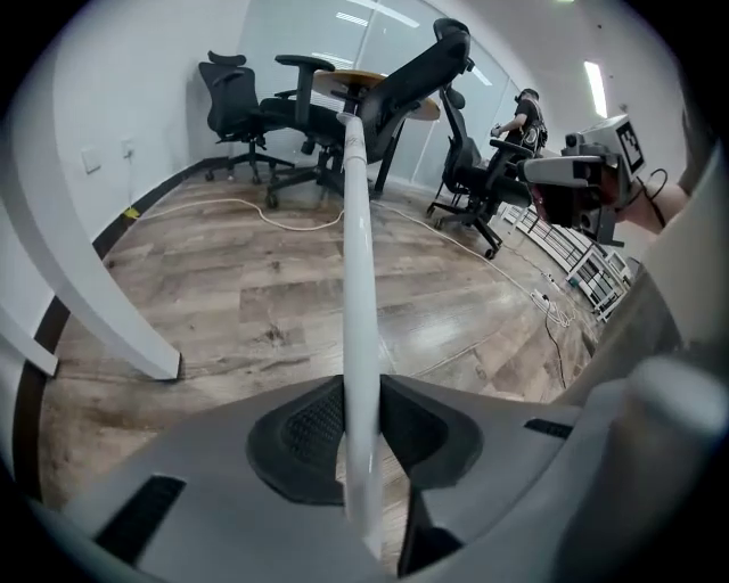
What's the distance to the spot at 247,274 from the camera position (metres)?

0.409 meters

Which of the spot at 381,294 and the spot at 429,170 is at the front, depth-wise?

the spot at 381,294

Estimate the distance between the camera and the spot at 259,246. [metres]

0.498 meters

Please compare the spot at 407,337 and the spot at 499,334 and say which is nearer to the camera.

the spot at 407,337

Give me the direct distance from the spot at 429,170 to the spot at 259,246. [metres]

2.627 meters

distance the spot at 285,256 and the spot at 381,294
[metres]

0.310 meters

Compute the depth of the spot at 285,256 in camera coordinates. [metres]

0.494 meters

The spot at 247,274 is how far from the spot at 407,337 (metres)?

0.442 meters

